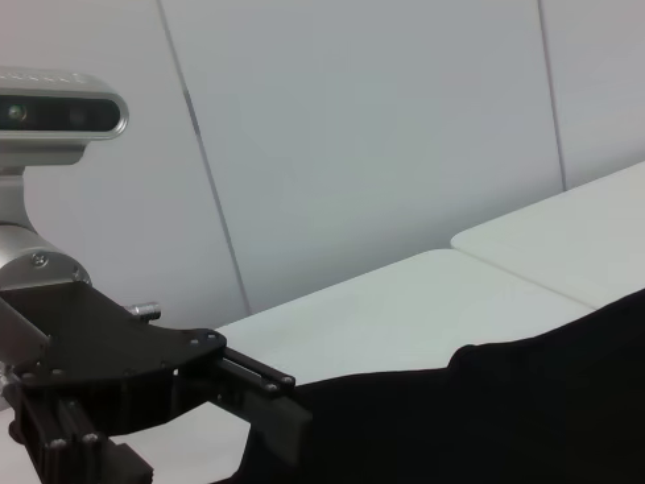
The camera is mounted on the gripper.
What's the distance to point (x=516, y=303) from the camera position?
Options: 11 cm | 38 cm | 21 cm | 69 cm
69 cm
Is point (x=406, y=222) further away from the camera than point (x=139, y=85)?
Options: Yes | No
Yes
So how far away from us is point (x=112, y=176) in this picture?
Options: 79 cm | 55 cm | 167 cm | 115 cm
79 cm
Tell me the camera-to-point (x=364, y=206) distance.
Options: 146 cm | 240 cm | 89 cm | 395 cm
89 cm
